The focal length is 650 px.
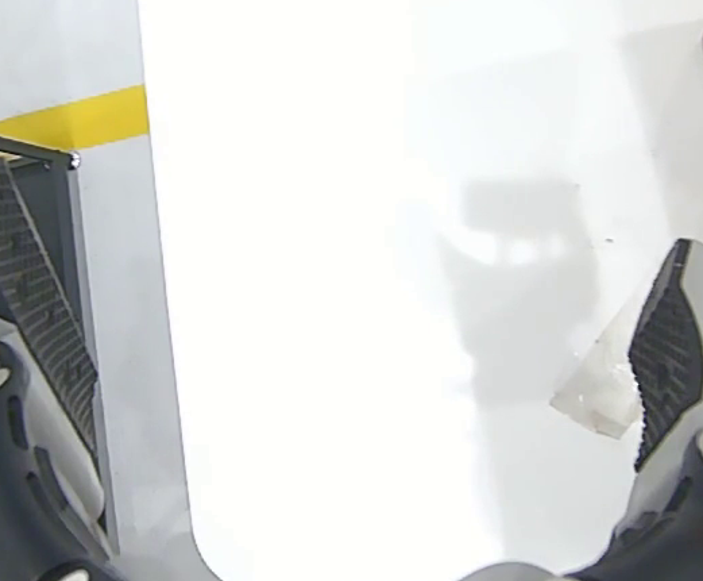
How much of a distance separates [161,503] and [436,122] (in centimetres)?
94.9

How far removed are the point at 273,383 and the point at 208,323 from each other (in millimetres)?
66

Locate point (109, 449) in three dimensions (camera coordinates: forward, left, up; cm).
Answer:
(118.7, 43.4, -28.5)

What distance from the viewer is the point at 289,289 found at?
478 mm

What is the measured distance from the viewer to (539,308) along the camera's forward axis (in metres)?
0.444

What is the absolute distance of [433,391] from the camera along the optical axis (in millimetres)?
460

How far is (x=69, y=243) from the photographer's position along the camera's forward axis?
1.162 meters

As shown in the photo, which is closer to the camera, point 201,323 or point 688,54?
point 688,54

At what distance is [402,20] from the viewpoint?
1.492 ft

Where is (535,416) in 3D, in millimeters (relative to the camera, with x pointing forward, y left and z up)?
(446, -120, -82)

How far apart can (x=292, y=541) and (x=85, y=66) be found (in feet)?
3.399

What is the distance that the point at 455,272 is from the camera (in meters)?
0.455

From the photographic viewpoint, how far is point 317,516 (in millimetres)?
478

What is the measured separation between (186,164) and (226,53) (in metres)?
0.092

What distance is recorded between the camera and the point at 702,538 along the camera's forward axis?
0.080 meters

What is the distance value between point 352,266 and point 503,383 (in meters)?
0.128

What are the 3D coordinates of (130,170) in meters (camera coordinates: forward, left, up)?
(1.174, 0.413, 0.220)

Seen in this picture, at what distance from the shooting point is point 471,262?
45.2 centimetres
